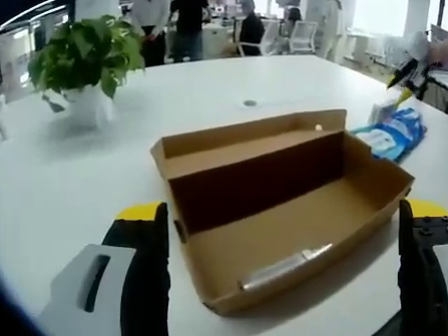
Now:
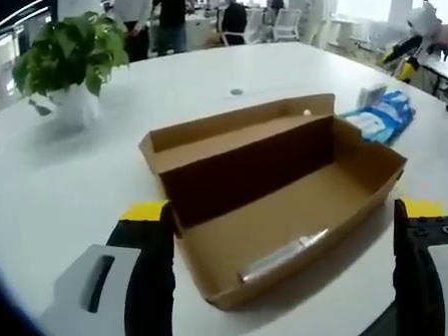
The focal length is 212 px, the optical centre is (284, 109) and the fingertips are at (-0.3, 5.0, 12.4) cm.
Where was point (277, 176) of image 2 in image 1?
[285, 188]
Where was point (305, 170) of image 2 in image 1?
[313, 184]
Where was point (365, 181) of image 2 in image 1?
[372, 197]
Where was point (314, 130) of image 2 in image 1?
[324, 145]
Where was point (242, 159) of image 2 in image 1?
[252, 170]
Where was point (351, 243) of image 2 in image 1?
[355, 258]
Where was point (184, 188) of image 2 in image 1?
[194, 195]
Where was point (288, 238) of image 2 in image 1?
[292, 250]
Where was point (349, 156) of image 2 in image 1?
[357, 173]
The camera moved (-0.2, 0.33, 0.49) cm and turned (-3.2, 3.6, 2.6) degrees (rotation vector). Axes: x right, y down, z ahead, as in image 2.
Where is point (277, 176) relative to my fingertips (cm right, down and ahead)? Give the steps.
Match in image 1: (285, 188)
Lens distortion: small
Corrected for the turn = (285, 188) rotated by (3.2, -3.6, -2.6) degrees = (275, 175)
Disparity in x = 275 - 277 = -2 px, too small to triangulate
Depth ≈ 32.3 cm
Right of the camera ≈ -1.1 cm
Down from the camera ≈ 10.5 cm
From the fingertips = (right, down, depth) - fingertips = (-1.1, 10.5, 32.3) - (-0.3, 5.0, 12.4) = (-0.8, 5.5, 19.9) cm
Between the fingers? no
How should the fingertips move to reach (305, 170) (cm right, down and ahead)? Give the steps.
Match in image 1: (313, 184)
Lens distortion: small
Corrected for the turn = (313, 184) rotated by (3.2, -3.6, -2.6) degrees = (302, 169)
Disparity in x = 302 - 305 = -3 px, too small to triangulate
Depth ≈ 35.4 cm
Right of the camera ≈ 3.6 cm
Down from the camera ≈ 10.4 cm
From the fingertips = (right, down, depth) - fingertips = (3.6, 10.4, 35.4) - (-0.3, 5.0, 12.4) = (3.9, 5.4, 23.0) cm
Between the fingers? no
